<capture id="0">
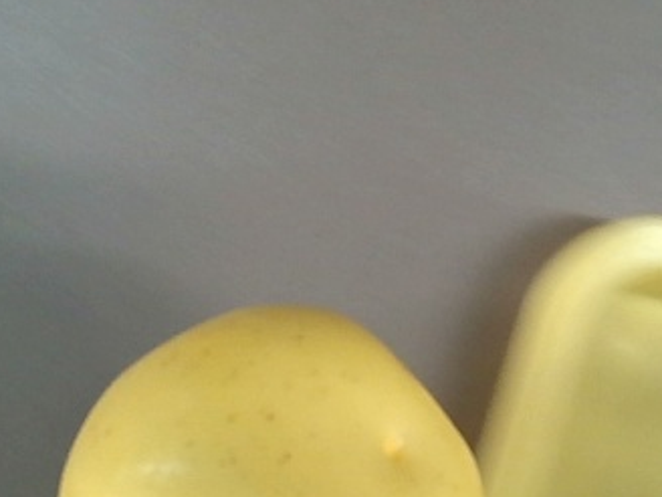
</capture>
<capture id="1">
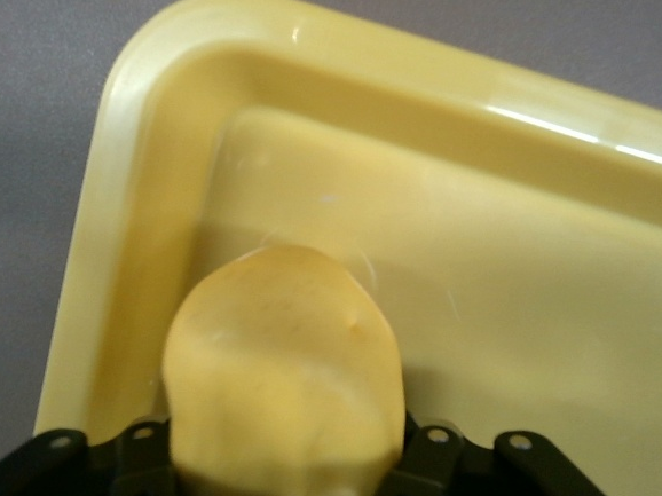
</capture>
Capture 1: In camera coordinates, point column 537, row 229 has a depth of 15 centimetres.
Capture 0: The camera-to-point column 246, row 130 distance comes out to 24 centimetres.
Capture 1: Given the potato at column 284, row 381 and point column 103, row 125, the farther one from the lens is point column 103, row 125.
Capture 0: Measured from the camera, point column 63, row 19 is 25 centimetres away.
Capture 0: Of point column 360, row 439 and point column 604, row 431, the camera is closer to point column 360, row 439.
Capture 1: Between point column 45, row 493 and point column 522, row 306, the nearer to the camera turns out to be point column 45, row 493.
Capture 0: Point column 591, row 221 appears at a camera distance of 24 centimetres.
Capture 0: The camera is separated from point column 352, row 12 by 24 centimetres.
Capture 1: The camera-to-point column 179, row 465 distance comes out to 10 centimetres.
